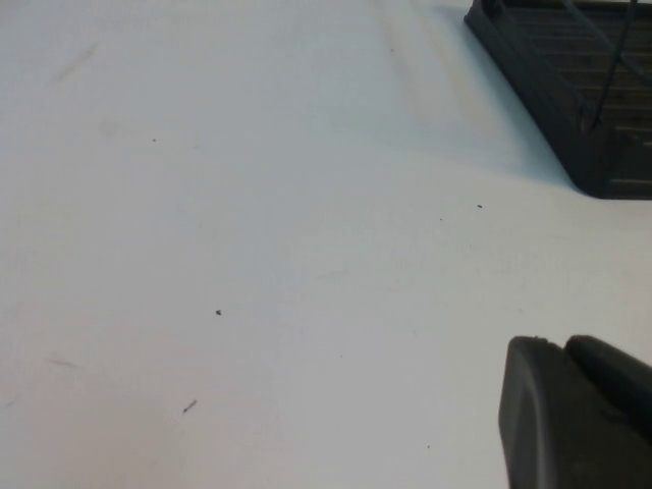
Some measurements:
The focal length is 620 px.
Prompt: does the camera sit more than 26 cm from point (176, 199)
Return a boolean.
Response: true

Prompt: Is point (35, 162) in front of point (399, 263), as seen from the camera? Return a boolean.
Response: false

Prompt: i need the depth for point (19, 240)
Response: 36.7 cm.

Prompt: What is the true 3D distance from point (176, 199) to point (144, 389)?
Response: The distance is about 15.1 cm.

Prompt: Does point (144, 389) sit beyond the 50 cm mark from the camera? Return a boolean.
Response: false

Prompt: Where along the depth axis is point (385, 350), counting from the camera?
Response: Approximately 29.6 cm.

